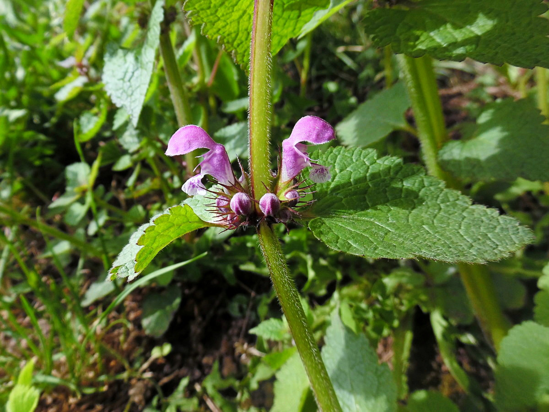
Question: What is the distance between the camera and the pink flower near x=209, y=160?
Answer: 14.2 cm

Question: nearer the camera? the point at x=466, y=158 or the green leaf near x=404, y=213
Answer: the green leaf near x=404, y=213

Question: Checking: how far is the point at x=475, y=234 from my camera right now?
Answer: 13.4 cm

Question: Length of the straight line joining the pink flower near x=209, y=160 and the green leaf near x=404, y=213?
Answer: 5.4 cm

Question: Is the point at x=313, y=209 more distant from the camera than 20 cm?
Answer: no

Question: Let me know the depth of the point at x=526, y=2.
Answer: 15.3 cm

